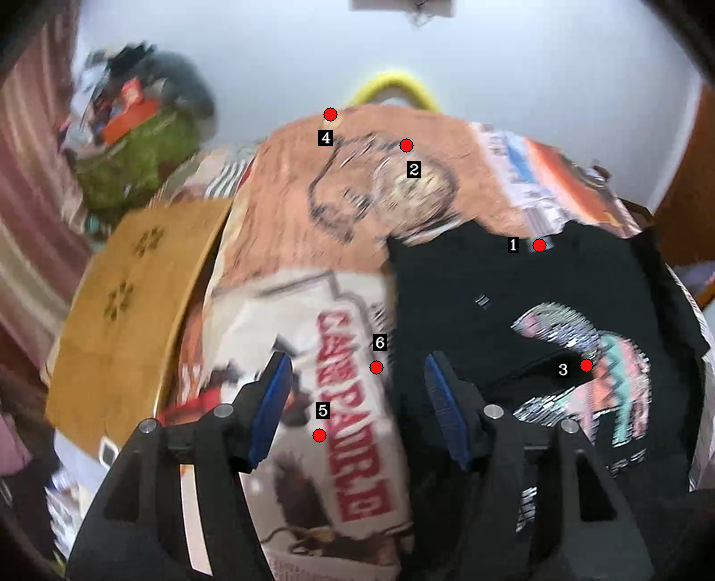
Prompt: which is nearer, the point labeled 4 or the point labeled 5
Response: the point labeled 5

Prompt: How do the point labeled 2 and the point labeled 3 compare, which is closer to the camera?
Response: the point labeled 3

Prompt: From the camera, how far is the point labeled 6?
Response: 238 millimeters

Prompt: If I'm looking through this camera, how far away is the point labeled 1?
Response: 282 millimeters

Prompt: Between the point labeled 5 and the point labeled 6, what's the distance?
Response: 80 millimeters

